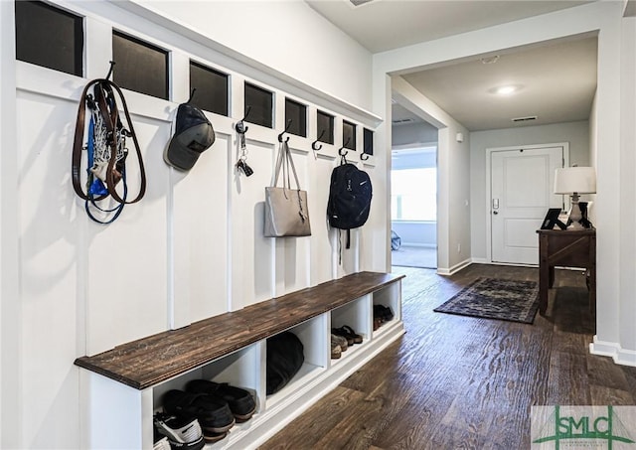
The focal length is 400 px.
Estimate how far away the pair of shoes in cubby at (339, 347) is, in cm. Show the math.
Edges: (334, 334), (334, 359)
Physical size across the line of sight ≈ 14.6 cm
Apparent size = 359 - 334 = 25 px
Depth = focal length * physical size / apparent size = 400 * 14.6 / 25 = 233.6 cm
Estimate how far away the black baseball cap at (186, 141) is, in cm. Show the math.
Edges: (199, 108), (180, 171)
Physical size across the line of sight ≈ 27.0 cm
Apparent size = sqrt((199 - 180)^2 + (171 - 108)^2) = 66 px
Depth = focal length * physical size / apparent size = 400 * 27.0 / 66 = 163.6 cm
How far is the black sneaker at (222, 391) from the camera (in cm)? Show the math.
Edges: (191, 380), (251, 416)
Physical size across the line of sight ≈ 29.4 cm
Apparent size = sqrt((251 - 191)^2 + (416 - 380)^2) = 70 px
Depth = focal length * physical size / apparent size = 400 * 29.4 / 70 = 168.0 cm
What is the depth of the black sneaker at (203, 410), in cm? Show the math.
Edges: (168, 390), (229, 430)
Physical size across the line of sight ≈ 28.0 cm
Apparent size = sqrt((229 - 168)^2 + (430 - 390)^2) = 73 px
Depth = focal length * physical size / apparent size = 400 * 28.0 / 73 = 153.4 cm
